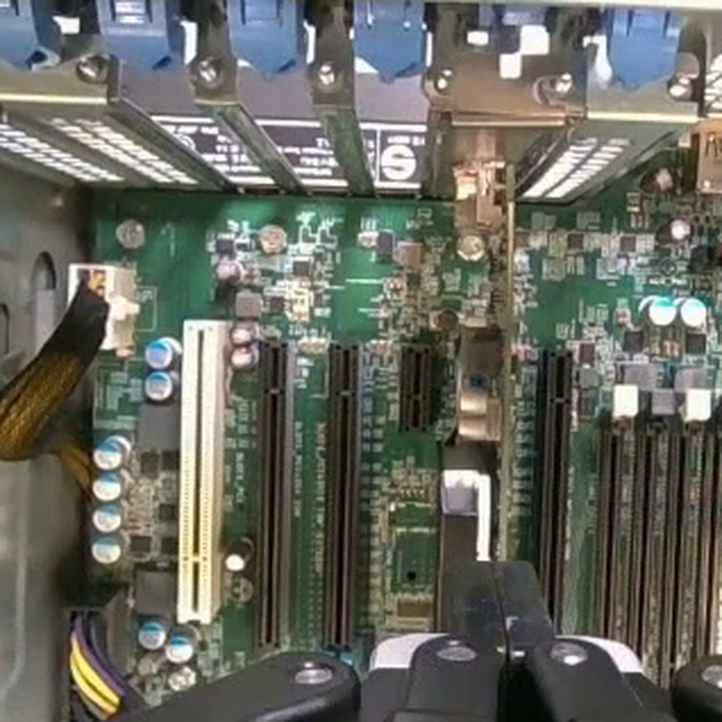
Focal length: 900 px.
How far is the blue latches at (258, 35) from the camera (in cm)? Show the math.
Real span: about 1.1 cm
Endpoints: (230, 35), (303, 35)
Span in the image = 303 - 230 = 73 px
Distance = focal length * real span / span in the image = 900 * 1.1 / 73 = 13.6 cm
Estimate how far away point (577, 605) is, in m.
0.267
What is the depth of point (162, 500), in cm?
26.4
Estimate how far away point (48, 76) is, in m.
0.151
